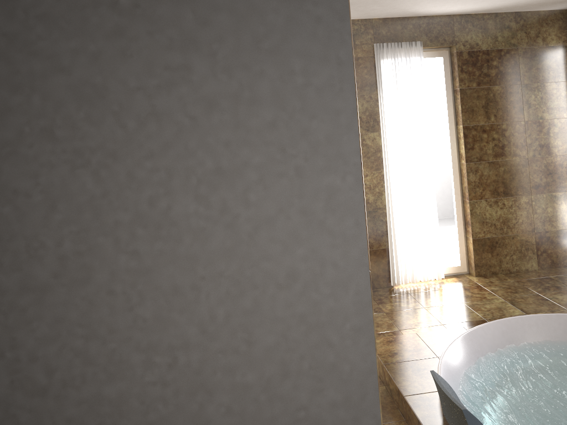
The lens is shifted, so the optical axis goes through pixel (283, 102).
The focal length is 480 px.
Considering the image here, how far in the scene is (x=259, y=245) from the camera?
508 mm

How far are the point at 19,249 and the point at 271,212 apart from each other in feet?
0.84

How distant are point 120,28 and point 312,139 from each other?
0.23 metres

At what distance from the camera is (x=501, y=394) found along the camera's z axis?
8.20 ft

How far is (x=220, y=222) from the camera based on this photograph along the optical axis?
1.65 ft

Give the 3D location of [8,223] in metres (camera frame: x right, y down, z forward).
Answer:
(-0.28, 0.12, 0.48)

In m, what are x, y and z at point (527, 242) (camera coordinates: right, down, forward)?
(2.34, 1.34, 4.58)

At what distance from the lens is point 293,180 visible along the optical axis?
0.52 metres

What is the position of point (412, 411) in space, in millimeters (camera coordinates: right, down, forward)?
(640, 1530, 2368)

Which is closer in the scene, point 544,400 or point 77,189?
point 77,189

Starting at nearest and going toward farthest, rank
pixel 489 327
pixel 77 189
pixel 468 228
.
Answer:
pixel 77 189
pixel 489 327
pixel 468 228

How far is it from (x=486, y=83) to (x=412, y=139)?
3.06ft

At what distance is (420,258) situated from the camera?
4407 millimetres

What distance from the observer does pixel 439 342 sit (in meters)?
3.04

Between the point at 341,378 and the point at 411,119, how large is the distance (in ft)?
13.6

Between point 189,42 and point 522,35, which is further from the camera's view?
point 522,35

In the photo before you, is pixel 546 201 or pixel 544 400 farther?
pixel 546 201

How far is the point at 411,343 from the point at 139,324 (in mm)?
3026

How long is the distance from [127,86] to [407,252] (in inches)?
170

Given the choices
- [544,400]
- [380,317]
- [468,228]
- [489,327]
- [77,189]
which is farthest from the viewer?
[468,228]

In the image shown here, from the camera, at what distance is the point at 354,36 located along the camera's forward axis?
4.48 metres

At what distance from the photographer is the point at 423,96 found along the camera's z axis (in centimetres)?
449

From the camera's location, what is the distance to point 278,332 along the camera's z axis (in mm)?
506
